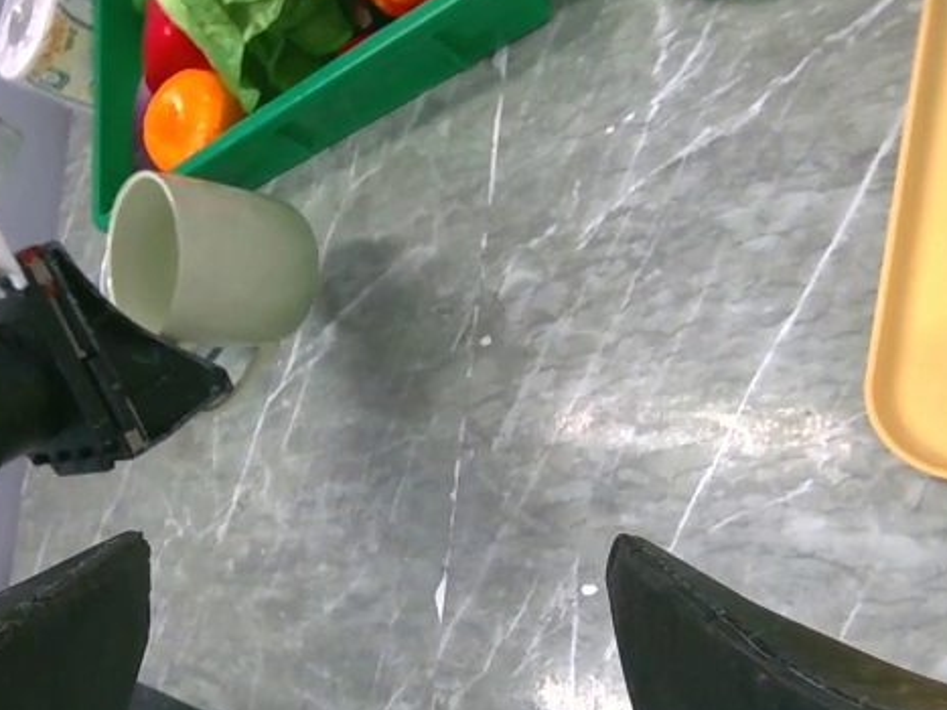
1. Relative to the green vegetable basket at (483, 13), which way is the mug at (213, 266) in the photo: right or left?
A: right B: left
B: left
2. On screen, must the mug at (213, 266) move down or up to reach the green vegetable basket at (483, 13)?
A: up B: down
A: up
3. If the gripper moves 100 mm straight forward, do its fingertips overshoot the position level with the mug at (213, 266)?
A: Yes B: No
B: No
